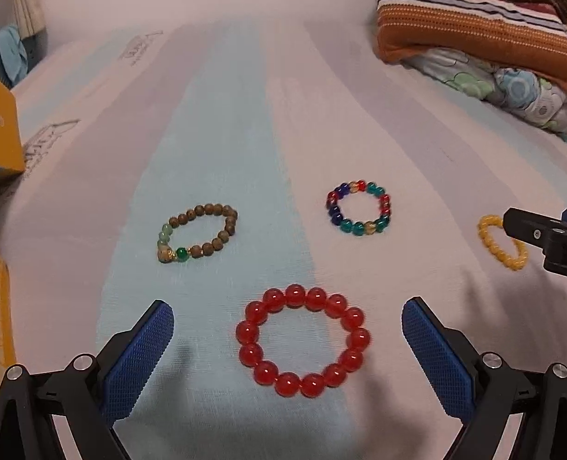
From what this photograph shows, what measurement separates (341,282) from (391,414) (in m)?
0.094

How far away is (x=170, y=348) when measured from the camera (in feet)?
0.484

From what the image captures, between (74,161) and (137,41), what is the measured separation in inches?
26.06

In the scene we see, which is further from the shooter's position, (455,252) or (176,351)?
(455,252)

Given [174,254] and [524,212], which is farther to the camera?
[174,254]

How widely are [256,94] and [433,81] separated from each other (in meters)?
0.526

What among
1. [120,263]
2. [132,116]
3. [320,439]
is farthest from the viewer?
[132,116]

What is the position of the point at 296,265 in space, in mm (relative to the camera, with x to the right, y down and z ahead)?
(9, 24, 194)

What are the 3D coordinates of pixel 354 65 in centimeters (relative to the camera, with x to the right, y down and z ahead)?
(17.3, -40.1, 59.5)

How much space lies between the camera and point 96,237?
0.643ft

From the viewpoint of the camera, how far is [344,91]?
18.02 inches

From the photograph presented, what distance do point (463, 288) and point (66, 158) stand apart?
1.469ft

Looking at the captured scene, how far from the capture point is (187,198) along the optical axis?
23.3 cm

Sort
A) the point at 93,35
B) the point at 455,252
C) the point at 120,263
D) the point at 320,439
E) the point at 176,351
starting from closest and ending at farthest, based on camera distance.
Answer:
the point at 320,439, the point at 176,351, the point at 120,263, the point at 455,252, the point at 93,35

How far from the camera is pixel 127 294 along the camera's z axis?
0.167m

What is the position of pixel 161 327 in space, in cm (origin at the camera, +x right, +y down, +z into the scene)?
(-4.8, 3.9, 10.1)

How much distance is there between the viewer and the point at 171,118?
0.346m

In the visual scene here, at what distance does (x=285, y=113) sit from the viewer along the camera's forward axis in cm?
36.8

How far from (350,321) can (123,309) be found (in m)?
0.144

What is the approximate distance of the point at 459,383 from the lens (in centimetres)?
6.1

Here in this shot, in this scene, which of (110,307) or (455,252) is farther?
(455,252)

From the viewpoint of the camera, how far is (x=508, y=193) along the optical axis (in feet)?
0.928

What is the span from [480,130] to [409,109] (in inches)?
6.25
